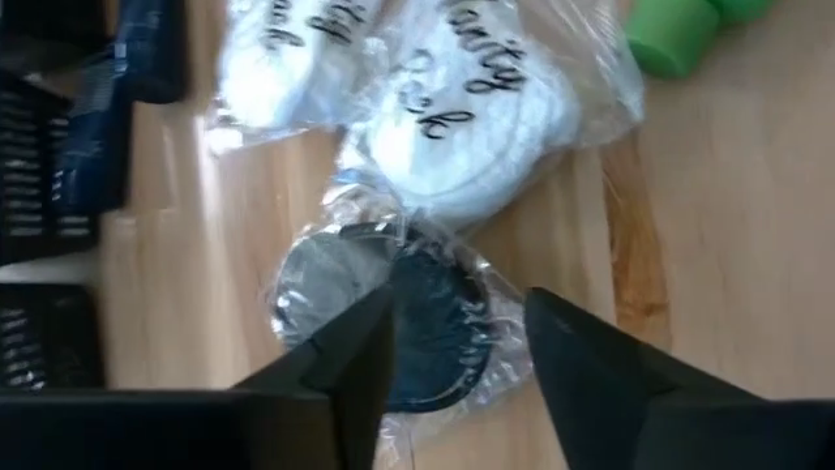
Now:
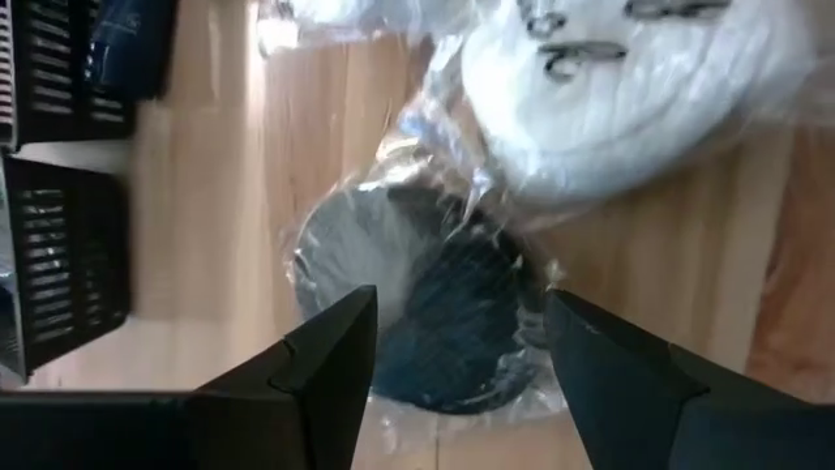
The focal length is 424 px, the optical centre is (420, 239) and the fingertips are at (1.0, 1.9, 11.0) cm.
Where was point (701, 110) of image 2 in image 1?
[525, 148]
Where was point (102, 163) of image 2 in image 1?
[70, 275]
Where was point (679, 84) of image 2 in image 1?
[508, 133]
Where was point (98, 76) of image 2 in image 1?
[67, 197]
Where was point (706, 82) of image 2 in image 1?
[524, 129]
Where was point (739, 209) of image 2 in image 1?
[581, 204]
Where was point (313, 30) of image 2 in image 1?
[253, 133]
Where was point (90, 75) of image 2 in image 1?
[59, 197]
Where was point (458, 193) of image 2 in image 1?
[392, 223]
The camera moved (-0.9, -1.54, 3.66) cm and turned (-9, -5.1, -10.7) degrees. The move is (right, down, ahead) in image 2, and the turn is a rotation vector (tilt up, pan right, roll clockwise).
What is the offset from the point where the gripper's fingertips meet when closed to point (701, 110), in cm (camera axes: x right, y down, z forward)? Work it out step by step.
Match in image 1: (525, 148)
Lens distortion: small
With the camera's turn undone = (525, 148) rotated by (9, 5.1, 10.7) degrees = (595, 99)
Parallax in x = 595 - 701 = -106 px
Pixels from centre = 595 - 420 = 175 px
Depth = (focal length * move right - pixels from centre * move ahead) / parallax = (424 * (-0.9) - 175 * 3.66) / (-106) = (-381.6 - 640.5) / (-106) = -1022.1 / (-106) = 9.6 cm
Right of the camera = (x - centre x) * depth / focal length = (701 - 420) * 9.6 / 424 = 6.4 cm
Down from the camera = (y - centre y) * depth / focal length = (110 - 239) * 9.6 / 424 = -2.9 cm
From the fingertips = (right, down, depth) - fingertips = (6.4, -2.9, 9.6) - (1.0, 1.9, 11.0) = (5.4, -4.8, -1.4) cm
Between the fingers? no
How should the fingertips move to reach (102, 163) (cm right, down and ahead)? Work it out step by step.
Match in image 1: (70, 275)
Lens distortion: small
With the camera's turn undone = (70, 275) rotated by (9, 5.1, 10.7) degrees = (131, 150)
Parallax in x = 131 - 102 = 29 px
Pixels from centre = 131 - 420 = -289 px
Depth = (focal length * move right - pixels from centre * move ahead) / parallax = (424 * (-0.9) - (-289) * 3.66) / 29 = (-381.6 - (-1057.74)) / 29 = 676.14 / 29 = 23.3 cm
Right of the camera ~ -17.7 cm
Down from the camera ~ -4.2 cm
From the fingertips = (right, down, depth) - fingertips = (-17.7, -4.2, 23.3) - (1.0, 1.9, 11.0) = (-18.7, -6.1, 12.3) cm
Between the fingers? no
